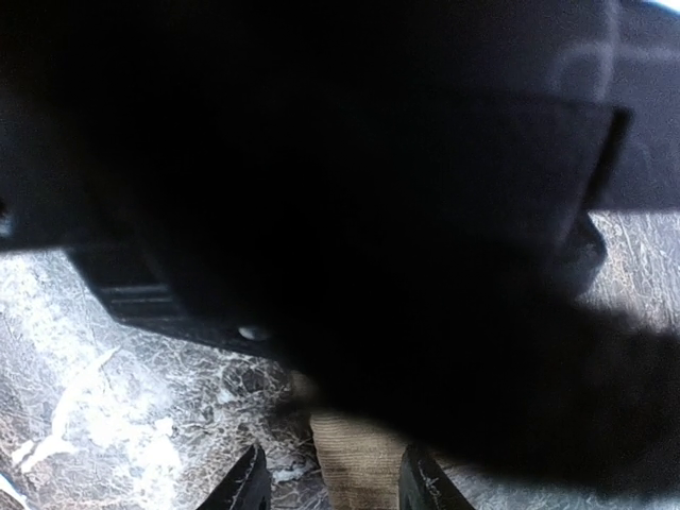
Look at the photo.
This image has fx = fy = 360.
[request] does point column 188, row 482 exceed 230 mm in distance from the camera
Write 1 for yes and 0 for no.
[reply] 0
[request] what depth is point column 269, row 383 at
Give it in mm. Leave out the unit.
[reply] 114
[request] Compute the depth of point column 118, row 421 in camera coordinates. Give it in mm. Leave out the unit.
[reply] 100
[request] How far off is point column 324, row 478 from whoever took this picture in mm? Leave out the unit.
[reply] 116
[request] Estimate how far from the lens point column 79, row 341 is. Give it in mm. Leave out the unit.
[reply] 99
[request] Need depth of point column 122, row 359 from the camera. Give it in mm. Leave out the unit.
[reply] 102
